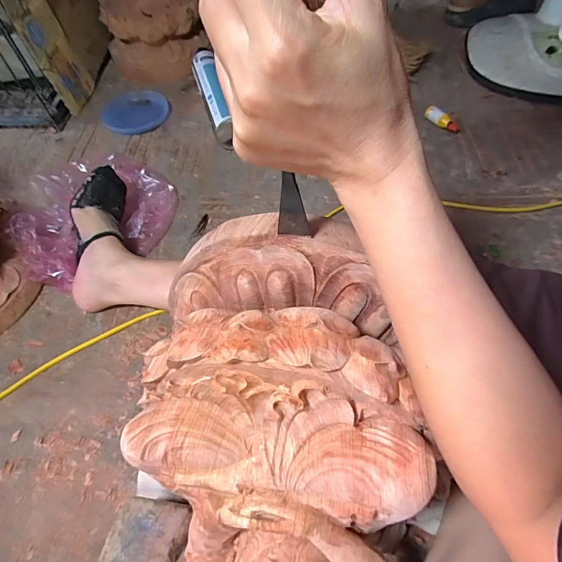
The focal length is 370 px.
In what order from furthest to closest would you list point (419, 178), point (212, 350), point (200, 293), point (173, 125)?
point (173, 125)
point (200, 293)
point (212, 350)
point (419, 178)

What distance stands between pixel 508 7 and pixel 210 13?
1.076 metres

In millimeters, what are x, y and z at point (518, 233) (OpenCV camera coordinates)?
(381, -76, 589)

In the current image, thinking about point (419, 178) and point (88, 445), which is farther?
point (88, 445)

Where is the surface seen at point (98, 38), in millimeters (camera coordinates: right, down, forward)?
(-428, -568, 859)

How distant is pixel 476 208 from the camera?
61.2 cm

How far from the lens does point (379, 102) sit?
155 millimetres

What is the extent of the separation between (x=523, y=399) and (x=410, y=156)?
0.439 ft

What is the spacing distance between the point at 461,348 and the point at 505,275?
0.734 ft

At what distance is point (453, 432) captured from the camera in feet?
0.645

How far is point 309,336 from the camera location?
0.222 meters

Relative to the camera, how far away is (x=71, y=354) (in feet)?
1.653

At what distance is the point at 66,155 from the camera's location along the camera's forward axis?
0.725 metres

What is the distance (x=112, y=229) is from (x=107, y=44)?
2.072ft

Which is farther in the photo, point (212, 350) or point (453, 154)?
point (453, 154)

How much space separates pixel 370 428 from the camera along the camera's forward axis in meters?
0.233

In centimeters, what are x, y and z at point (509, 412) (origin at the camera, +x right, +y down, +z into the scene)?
(11.4, 6.6, 18.2)

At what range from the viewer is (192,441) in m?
0.253

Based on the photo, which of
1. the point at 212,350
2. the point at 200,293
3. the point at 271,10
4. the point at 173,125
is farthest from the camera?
the point at 173,125

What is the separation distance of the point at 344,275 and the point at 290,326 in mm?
63

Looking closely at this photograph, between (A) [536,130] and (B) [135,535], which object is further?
(A) [536,130]

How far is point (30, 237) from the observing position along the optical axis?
0.518m

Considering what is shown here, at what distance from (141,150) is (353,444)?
0.697 metres
